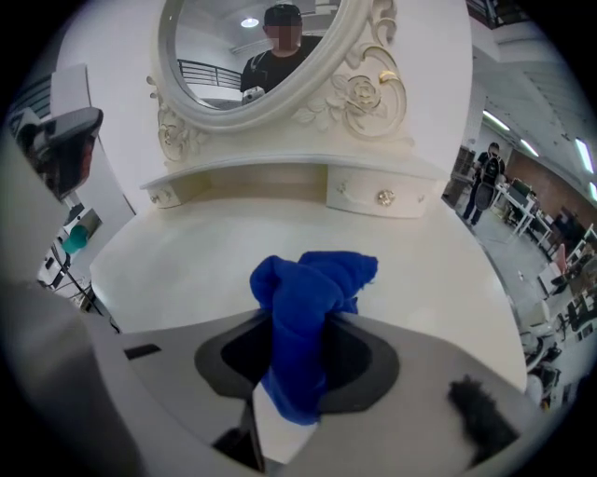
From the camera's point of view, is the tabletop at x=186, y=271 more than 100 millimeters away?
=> yes
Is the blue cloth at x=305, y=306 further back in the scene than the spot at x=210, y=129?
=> no
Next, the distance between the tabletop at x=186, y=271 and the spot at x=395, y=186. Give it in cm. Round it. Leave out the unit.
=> 31
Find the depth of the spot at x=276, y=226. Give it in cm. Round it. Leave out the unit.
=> 21
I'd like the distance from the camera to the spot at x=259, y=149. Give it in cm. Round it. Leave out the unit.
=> 28
